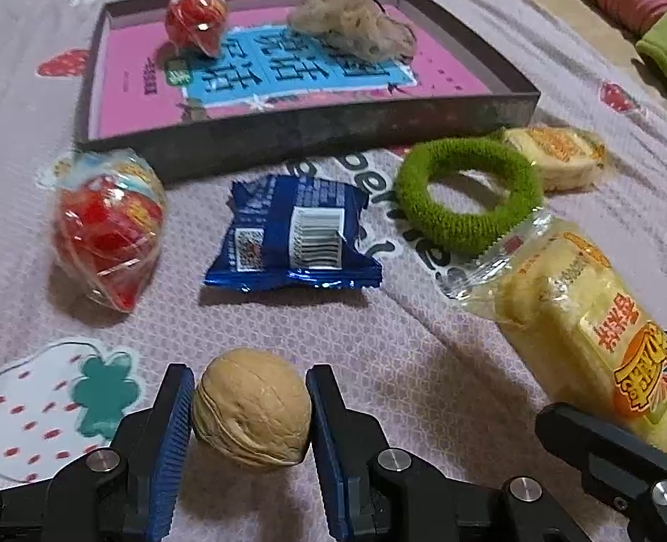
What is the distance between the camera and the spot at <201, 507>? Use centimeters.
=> Depth: 12.4 centimeters.
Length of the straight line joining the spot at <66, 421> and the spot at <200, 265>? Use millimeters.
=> Around 90 millimeters.
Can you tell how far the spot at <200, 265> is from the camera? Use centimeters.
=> Roughly 19.0 centimeters from the viewpoint.
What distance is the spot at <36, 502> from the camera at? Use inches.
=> About 2.4 inches.
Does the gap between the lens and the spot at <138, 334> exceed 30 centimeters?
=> No
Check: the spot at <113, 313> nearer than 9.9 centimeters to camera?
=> No
